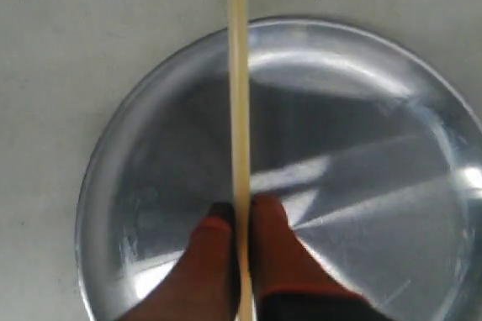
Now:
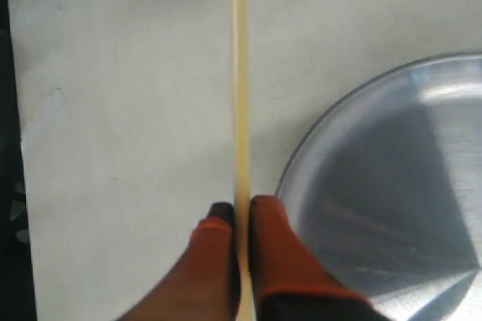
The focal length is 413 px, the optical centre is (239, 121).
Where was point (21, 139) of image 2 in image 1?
out of view
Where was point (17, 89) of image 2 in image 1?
out of view
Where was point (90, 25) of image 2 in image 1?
out of view
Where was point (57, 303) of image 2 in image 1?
out of view
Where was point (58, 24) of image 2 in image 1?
out of view
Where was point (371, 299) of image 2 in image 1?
hidden
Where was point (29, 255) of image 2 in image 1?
out of view
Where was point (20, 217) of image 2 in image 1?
out of view
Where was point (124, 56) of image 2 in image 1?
out of view
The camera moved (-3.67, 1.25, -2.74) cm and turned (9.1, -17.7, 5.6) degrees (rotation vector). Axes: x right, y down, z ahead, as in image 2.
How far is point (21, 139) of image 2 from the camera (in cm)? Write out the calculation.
In image 1: out of view, so can't triangulate
Depth by eye ≈ 40.6 cm
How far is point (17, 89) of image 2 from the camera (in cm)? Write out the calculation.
In image 1: out of view, so can't triangulate
Depth by eye ≈ 42.4 cm
